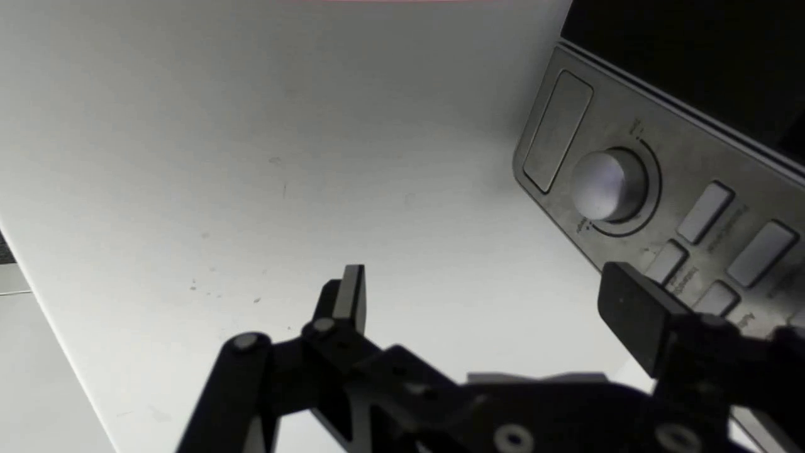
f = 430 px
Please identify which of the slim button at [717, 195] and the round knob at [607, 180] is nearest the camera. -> slim button
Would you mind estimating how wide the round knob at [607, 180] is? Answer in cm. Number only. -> 3.0
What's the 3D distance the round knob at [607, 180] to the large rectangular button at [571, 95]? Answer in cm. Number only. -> 5.5
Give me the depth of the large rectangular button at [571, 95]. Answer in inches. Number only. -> 8.3
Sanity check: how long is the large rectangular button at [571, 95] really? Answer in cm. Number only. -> 5.8
